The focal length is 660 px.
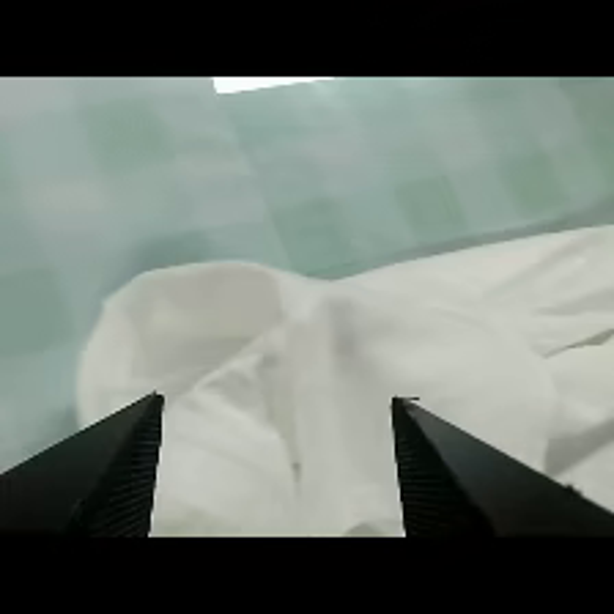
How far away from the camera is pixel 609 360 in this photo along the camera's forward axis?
0.394 meters

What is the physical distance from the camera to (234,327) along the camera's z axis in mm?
333

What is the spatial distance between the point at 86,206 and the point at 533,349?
257mm

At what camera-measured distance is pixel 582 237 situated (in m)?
0.415

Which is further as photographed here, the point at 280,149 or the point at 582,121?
the point at 582,121

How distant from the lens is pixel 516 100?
43.0cm

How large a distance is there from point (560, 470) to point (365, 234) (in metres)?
0.169

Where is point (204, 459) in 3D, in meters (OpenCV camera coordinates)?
(-0.039, 0.067, 0.312)

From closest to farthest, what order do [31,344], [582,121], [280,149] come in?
1. [31,344]
2. [280,149]
3. [582,121]

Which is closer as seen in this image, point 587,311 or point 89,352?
point 89,352

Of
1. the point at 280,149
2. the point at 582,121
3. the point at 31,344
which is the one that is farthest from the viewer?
the point at 582,121

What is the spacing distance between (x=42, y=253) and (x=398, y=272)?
0.187 metres

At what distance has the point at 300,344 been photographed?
0.339 metres

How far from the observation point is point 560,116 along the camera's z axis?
1.435 feet

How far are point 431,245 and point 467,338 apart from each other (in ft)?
0.190

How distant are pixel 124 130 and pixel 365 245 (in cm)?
14.3

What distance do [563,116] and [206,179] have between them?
0.251 metres

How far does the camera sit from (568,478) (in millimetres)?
363

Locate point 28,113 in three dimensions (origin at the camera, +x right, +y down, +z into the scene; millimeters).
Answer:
(-127, -101, 326)

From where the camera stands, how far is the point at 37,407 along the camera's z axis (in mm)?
296

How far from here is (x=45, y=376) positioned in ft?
0.987

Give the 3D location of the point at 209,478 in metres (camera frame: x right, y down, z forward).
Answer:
(-0.036, 0.076, 0.311)

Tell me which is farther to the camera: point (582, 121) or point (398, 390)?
point (582, 121)
